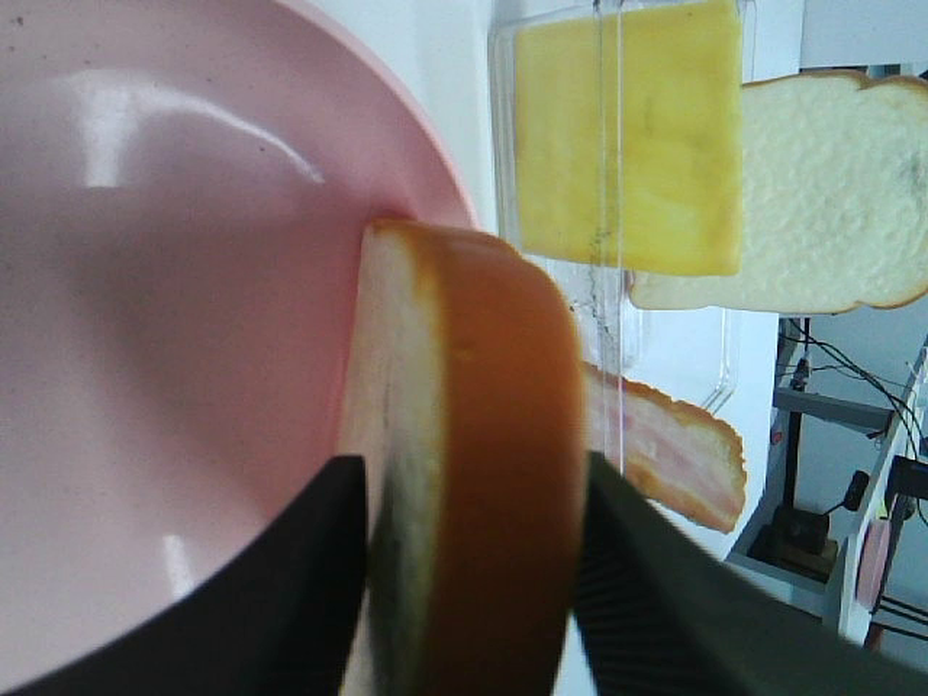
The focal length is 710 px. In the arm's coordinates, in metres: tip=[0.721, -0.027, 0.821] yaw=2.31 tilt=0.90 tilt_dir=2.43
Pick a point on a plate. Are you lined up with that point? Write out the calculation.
Plate: pixel (200, 152)
Spot straight below the gripper: (179, 387)
Error right in the picture ≈ 0.010 m
Error up in the picture ≈ 0.054 m
Picture right, in the arm's axes = (cos(yaw), sin(yaw)) = (cos(2.31), sin(2.31)) = (-0.674, 0.739)
Picture up, in the arm's axes = (-sin(yaw), cos(yaw)) = (-0.739, -0.674)
Move = error right · picture right + error up · picture up = 0.010 · (-0.674, 0.739) + 0.054 · (-0.739, -0.674) = (-0.047, -0.029) m
Goal = tip + move = (0.721, -0.027) + (-0.047, -0.029) = (0.674, -0.056) m
Length of the move = √((-0.047)² + (-0.029)²) = 0.055 m
Lined up (within 0.02 m)? 0.055 ≥ 0.02, so no
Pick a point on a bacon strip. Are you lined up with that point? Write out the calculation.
Bacon strip: pixel (685, 456)
Spot straight below the gripper: (179, 387)
Error right in the picture ≈ 0.140 m
Error up in the picture ≈ -0.047 m
Picture right, in the arm's axes = (cos(yaw), sin(yaw)) = (cos(2.31), sin(2.31)) = (-0.674, 0.739)
Picture up, in the arm's axes = (-sin(yaw), cos(yaw)) = (-0.739, -0.674)
Move = error right · picture right + error up · picture up = 0.140 · (-0.674, 0.739) + (-0.047) · (-0.739, -0.674) = (-0.060, 0.135) m
Goal = tip + move = (0.721, -0.027) + (-0.060, 0.135) = (0.661, 0.108) m
Length of the move = √((-0.060)² + 0.135²) = 0.148 m
Lined up (within 0.02 m)? 0.148 ≥ 0.02, so no
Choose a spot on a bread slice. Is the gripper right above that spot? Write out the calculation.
Bread slice: pixel (835, 141)
Spot straight below the gripper: (179, 387)
Error right in the picture ≈ 0.245 m
Error up in the picture ≈ 0.057 m
Picture right, in the arm's axes = (cos(yaw), sin(yaw)) = (cos(2.31), sin(2.31)) = (-0.674, 0.739)
Picture up, in the arm's axes = (-sin(yaw), cos(yaw)) = (-0.739, -0.674)
Move = error right · picture right + error up · picture up = 0.245 · (-0.674, 0.739) + 0.057 · (-0.739, -0.674) = (-0.207, 0.143) m
Goal = tip + move = (0.721, -0.027) + (-0.207, 0.143) = (0.514, 0.116) m
Length of the move = √((-0.207)² + 0.143²) = 0.252 m
Lined up (within 0.02 m)? 0.252 ≥ 0.02, so no
